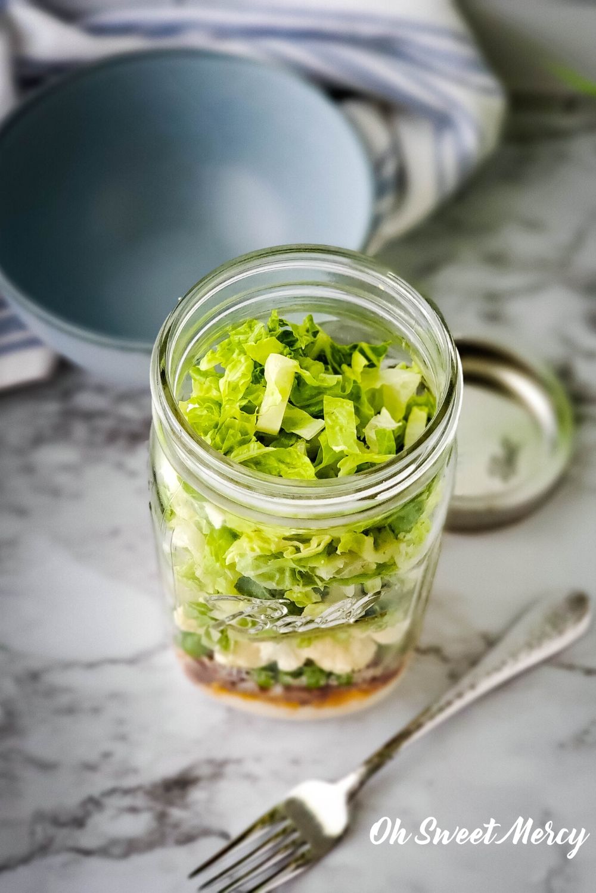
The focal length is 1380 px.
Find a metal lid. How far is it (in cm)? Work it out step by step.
Pixel: (506, 437)
Opposite edges: (495, 526), (515, 353)
Span in the image = √((515 − 495)² + (526 − 353)²) = 174 px
Actual span ≈ 6.4 cm
Distance from the camera = focal length × actual span / span in the image = 1380 × 6.4 / 174 = 50.8 cm
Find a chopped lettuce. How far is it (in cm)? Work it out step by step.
Pixel: (306, 440)
Opposite edges: (279, 681), (311, 317)
Span in the image = √((311 − 279)² + (681 − 317)²) = 365 px
Actual span ≈ 9.9 cm
Distance from the camera = focal length × actual span / span in the image = 1380 × 9.9 / 365 = 37.4 cm
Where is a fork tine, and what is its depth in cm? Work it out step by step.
Pixel: (237, 840)
Opposite edges: (189, 877), (277, 810)
Span in the image = √((277 − 189)² + (877 − 810)²) = 111 px
Actual span ≈ 3.4 cm
Distance from the camera = focal length × actual span / span in the image = 1380 × 3.4 / 111 = 42.3 cm
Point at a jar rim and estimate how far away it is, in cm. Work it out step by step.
Pixel: (300, 489)
Opposite edges: (153, 357), (453, 427)
Span in the image = √((453 − 153)² + (427 − 357)²) = 308 px
Actual span ≈ 7.9 cm
Distance from the camera = focal length × actual span / span in the image = 1380 × 7.9 / 308 = 35.4 cm
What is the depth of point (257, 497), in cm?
34.6
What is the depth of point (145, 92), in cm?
54.5
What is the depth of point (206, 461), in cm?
34.9
